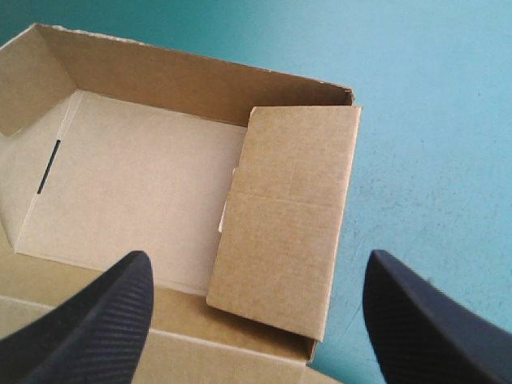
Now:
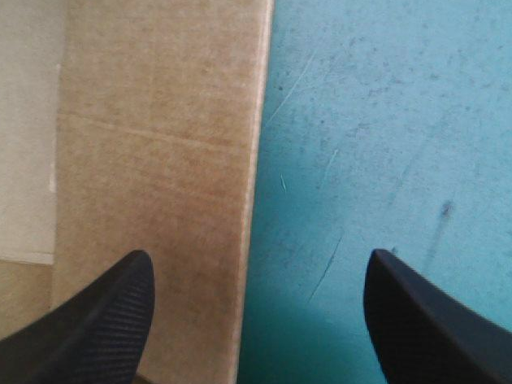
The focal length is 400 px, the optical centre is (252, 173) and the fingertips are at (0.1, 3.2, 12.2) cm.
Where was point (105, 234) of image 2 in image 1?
[253, 250]
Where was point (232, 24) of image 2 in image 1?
[336, 158]
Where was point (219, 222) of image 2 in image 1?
[323, 240]
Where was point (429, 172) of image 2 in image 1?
[417, 258]
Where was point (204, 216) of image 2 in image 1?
[315, 238]
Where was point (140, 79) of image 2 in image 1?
[284, 177]
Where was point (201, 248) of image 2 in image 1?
[313, 253]
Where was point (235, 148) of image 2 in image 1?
[334, 207]
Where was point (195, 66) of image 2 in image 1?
[316, 173]
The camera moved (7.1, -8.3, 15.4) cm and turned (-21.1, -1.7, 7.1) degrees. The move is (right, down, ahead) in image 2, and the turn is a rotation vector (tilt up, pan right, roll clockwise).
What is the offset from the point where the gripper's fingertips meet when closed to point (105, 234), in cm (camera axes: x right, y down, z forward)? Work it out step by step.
In image 1: (253, 250)
Lens distortion: small
Corrected for the turn = (253, 250) rotated by (21.1, 1.7, -7.1) degrees = (265, 100)
Shift in x = 265 − 105 = 160 px
Pixels from centre = 265 − 252 = 13 px
Depth = (focal length × move right − pixels from centre × move ahead) / shift = (400 × 7.1 − 13 × 15.4) / 160 = (2840 − 200.2) / 160 = 2639.8 / 160 = 16.5 cm
Right of the camera = (x − centre x) × depth / focal length = (105 − 252) × 16.5 / 400 = -6.1 cm
Down from the camera = (y − centre y) × depth / focal length = (234 − 173) × 16.5 / 400 = 2.5 cm
Offset = (right, down, depth) − fingertips = (-6.1, 2.5, 16.5) − (0.1, 3.2, 12.2) = (-6.2, -0.7, 4.3) cm
If I closed now, would that point be between the fingertips? no
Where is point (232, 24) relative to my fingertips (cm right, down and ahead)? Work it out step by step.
In image 1: (336, 158)
Lens distortion: small
Corrected for the turn = (336, 158) rotated by (21.1, 1.7, -7.1) degrees = (344, -12)
Shift in x = 344 − 232 = 112 px
Pixels from centre = 344 − 252 = 92 px
Depth = (focal length × move right − pixels from centre × move ahead) / shift = (400 × 7.1 − 92 × 15.4) / 112 = (2840 − 1416.8) / 112 = 1423.2 / 112 = 12.7 cm
Right of the camera = (x − centre x) × depth / focal length = (232 − 252) × 12.7 / 400 = -0.6 cm
Down from the camera = (y − centre y) × depth / focal length = (24 − 173) × 12.7 / 400 = -4.7 cm
Offset = (right, down, depth) − fingertips = (-0.6, -4.7, 12.7) − (0.1, 3.2, 12.2) = (-0.7, -7.9, 0.5) cm
If I closed now, would that point be between the fingertips? no
